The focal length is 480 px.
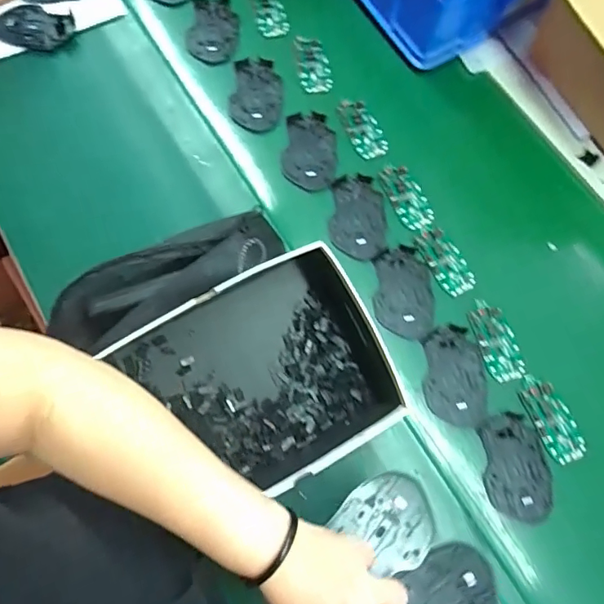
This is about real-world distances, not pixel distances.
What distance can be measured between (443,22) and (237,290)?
0.453 m

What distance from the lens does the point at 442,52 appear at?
68.6cm

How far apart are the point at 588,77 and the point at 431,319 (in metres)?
0.409

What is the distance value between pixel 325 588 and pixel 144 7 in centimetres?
79.7

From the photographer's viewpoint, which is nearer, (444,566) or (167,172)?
(444,566)

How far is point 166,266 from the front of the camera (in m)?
0.520

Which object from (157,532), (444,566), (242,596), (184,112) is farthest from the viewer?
(184,112)

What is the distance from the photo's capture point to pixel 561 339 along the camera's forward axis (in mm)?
793

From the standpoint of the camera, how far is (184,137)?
2.141 ft

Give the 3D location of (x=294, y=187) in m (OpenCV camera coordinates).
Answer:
(-0.010, -0.155, 0.651)

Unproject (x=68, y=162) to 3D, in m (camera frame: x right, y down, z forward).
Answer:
(-0.407, -0.243, 0.844)

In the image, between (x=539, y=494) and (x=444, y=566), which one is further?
(x=539, y=494)

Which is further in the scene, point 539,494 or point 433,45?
point 433,45

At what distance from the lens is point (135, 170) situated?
0.840 metres

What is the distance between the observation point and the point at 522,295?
2.697ft

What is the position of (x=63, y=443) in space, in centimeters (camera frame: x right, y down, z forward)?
(-15.0, 8.9, 30.4)

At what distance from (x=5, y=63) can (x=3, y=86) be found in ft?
0.131

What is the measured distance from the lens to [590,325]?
0.763 meters

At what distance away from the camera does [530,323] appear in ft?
2.690

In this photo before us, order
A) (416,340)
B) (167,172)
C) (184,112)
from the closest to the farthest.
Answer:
(416,340), (184,112), (167,172)

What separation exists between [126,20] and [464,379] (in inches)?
27.43

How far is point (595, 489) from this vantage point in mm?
702

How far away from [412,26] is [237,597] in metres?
0.745
